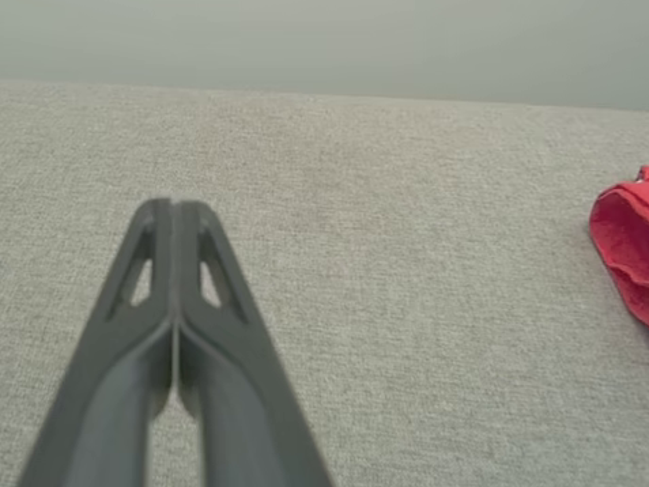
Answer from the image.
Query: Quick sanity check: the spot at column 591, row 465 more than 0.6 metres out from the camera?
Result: nope
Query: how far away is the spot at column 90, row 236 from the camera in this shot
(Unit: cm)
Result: Somewhere near 31.1 centimetres.
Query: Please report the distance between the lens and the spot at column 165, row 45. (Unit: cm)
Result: Estimated at 66.5 centimetres.
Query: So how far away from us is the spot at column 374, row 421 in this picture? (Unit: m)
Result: Somewhere near 0.261 metres.
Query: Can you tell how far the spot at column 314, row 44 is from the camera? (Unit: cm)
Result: The depth is 66.8 centimetres.
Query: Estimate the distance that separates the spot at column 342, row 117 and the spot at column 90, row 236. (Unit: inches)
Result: About 7.9 inches, straight-line.
